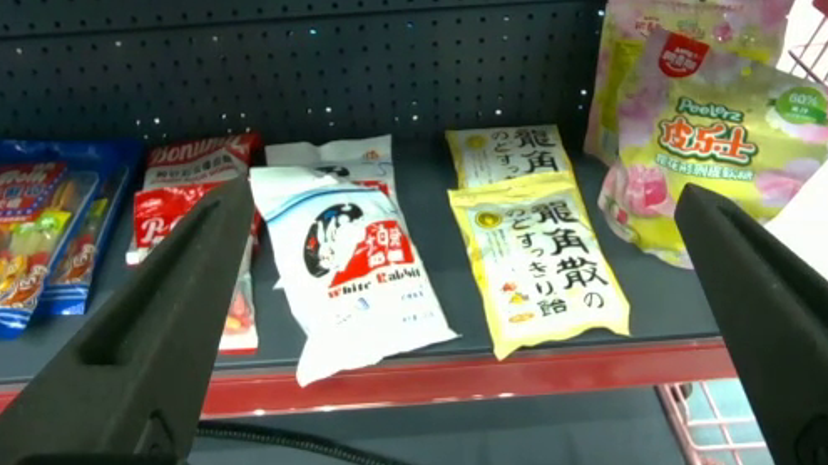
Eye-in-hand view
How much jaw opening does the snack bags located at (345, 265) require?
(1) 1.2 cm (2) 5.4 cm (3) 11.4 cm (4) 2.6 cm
3
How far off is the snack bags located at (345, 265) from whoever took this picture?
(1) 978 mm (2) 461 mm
2
